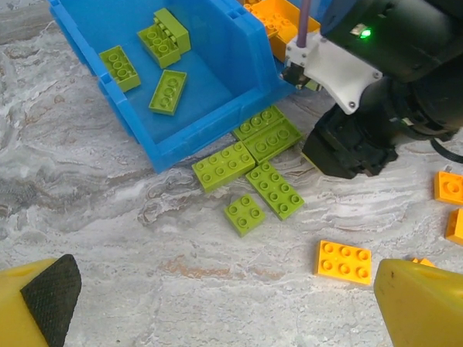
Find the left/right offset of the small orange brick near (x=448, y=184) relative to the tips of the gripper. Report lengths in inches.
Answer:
I'd say 9.6 inches to the right.
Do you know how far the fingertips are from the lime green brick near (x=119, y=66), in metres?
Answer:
0.379 metres.
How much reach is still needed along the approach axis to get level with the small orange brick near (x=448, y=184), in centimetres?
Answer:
21.5 centimetres more.
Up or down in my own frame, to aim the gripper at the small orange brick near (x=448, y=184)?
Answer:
It's down in the gripper's frame.
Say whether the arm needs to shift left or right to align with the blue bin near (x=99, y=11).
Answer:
Left, no doubt.
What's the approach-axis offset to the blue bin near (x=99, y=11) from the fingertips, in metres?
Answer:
Around 0.360 metres to go.
